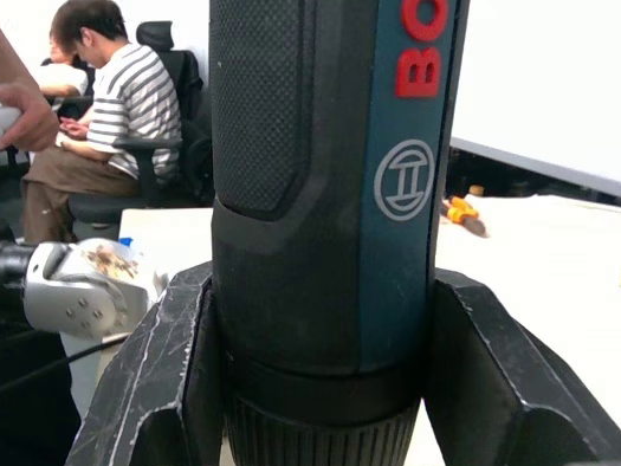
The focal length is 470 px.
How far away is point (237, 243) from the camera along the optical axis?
6.8 cm

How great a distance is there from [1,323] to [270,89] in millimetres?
304

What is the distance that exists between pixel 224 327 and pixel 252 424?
0.018 m

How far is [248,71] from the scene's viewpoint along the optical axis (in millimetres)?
61

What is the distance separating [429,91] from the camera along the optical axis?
6.2 cm

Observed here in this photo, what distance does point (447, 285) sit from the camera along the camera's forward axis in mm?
77

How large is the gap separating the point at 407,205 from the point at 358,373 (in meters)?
0.026

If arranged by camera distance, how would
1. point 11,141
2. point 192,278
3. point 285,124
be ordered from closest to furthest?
point 285,124 < point 192,278 < point 11,141

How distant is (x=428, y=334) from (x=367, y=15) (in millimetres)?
51

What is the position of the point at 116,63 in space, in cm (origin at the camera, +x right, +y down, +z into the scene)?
(-66.4, -58.1, 154.7)

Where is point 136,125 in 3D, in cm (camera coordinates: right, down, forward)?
(-60.4, -37.1, 158.0)

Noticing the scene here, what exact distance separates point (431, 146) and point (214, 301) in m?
0.042

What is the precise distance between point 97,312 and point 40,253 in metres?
0.052

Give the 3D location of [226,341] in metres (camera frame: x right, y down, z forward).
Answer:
(-0.014, 0.018, 0.077)

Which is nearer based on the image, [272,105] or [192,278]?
[272,105]

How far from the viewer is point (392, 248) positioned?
6.6cm

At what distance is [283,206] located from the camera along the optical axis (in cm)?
6.3

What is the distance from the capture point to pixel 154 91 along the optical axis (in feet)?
5.193

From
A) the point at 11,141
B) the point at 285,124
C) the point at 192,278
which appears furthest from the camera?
the point at 11,141

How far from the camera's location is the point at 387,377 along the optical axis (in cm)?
7.4

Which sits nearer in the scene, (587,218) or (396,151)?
(396,151)

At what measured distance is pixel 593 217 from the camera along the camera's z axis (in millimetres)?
642

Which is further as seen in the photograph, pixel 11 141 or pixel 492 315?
pixel 11 141
